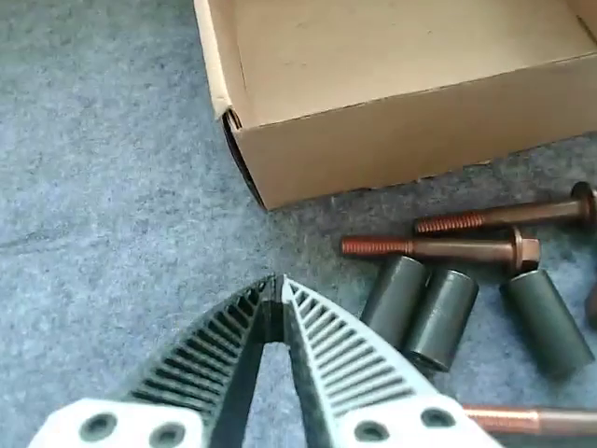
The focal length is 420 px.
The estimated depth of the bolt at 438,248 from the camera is 0.162 meters.
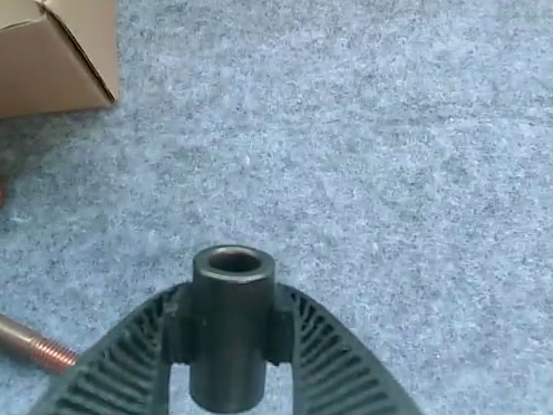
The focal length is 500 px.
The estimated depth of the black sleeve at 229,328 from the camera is 0.111 meters.
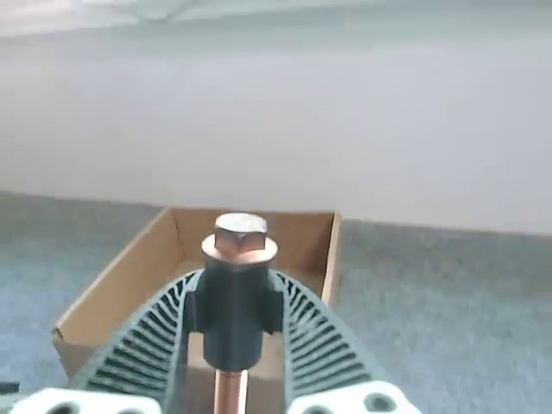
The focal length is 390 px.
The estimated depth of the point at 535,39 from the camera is 0.351 meters.
